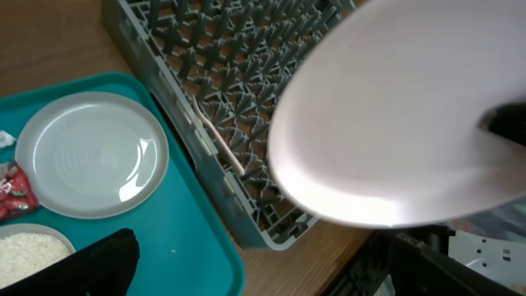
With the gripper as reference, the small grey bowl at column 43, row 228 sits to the left.
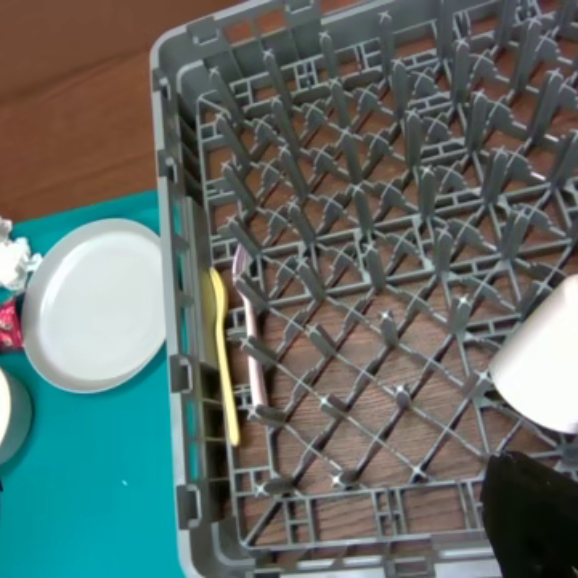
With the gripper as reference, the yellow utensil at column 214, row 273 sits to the left.
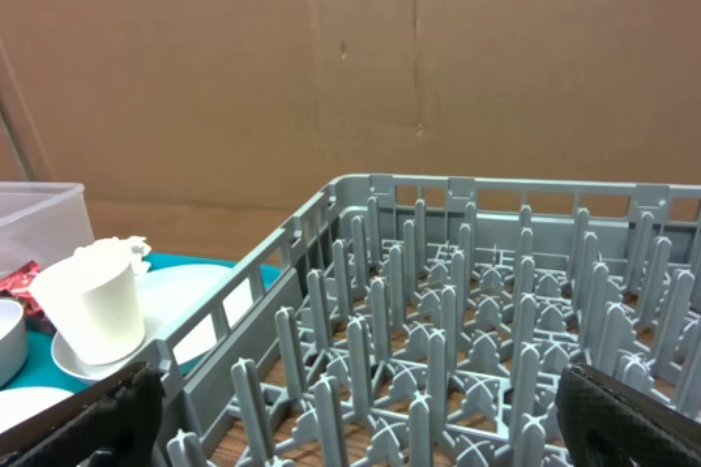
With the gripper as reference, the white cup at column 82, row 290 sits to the left.
